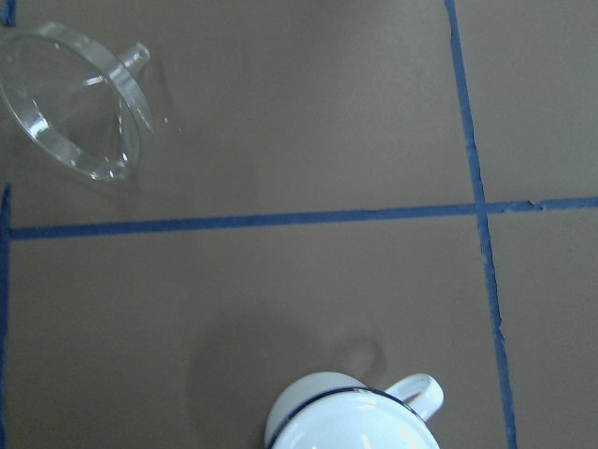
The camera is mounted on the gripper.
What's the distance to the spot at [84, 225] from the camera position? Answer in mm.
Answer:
350
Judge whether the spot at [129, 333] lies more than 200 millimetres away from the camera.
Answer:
yep
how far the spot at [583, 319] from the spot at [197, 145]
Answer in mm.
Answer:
365
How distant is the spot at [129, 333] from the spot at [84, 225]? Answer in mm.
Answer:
94
